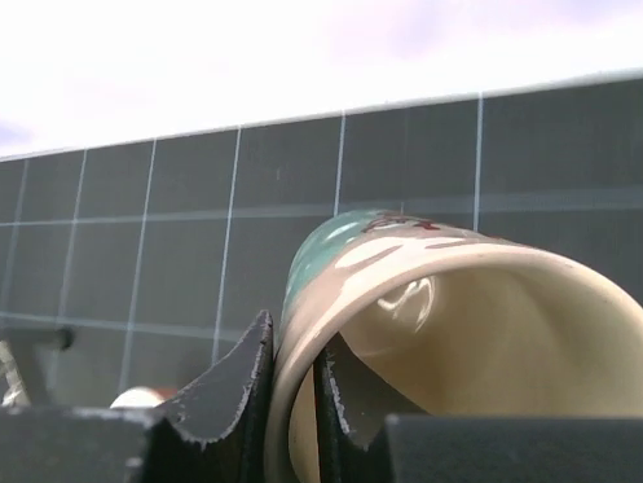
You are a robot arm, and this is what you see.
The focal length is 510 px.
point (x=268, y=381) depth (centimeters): 10.6
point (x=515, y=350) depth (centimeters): 16.8
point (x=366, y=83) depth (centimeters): 41.5
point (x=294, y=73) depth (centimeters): 40.8
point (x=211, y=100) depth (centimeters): 46.0
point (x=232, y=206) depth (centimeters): 46.3
